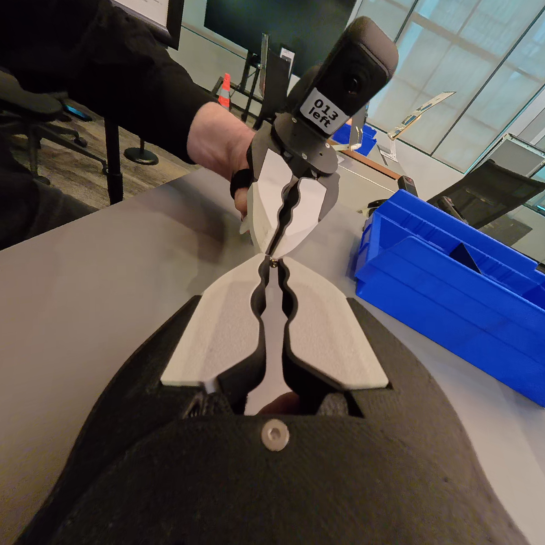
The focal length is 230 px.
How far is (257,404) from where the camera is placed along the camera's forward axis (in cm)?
16.5

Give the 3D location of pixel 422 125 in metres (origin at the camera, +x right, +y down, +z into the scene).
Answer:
(2.602, -2.536, 4.003)

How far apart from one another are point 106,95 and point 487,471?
0.520 m

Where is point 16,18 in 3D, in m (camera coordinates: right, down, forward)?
(-0.212, -0.210, 0.194)

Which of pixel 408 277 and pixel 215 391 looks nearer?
pixel 215 391

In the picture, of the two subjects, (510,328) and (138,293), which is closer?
(138,293)

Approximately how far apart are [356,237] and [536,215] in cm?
563.6

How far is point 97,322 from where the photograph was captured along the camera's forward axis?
16.5 centimetres

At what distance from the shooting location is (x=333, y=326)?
0.082 metres

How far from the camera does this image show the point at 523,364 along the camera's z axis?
25.9cm

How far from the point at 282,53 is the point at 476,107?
3.592 metres

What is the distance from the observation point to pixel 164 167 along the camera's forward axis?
193.0 cm

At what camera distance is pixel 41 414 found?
12.3 centimetres

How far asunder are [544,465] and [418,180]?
5.198m

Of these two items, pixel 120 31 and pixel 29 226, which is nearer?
pixel 120 31

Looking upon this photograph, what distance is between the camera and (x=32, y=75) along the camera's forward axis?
0.229 metres

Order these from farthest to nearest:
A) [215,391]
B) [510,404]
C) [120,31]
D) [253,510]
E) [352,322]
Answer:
[510,404] > [120,31] > [352,322] > [215,391] > [253,510]

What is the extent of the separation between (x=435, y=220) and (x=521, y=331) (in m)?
0.219

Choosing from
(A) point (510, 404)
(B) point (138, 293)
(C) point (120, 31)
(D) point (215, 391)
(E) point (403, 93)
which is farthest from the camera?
(E) point (403, 93)

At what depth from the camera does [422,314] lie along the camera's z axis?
0.277m

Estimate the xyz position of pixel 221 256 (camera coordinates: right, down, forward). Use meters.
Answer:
(-0.057, -0.018, 0.262)

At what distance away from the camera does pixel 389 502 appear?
0.041 m

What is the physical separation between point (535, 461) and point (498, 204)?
98.4 centimetres
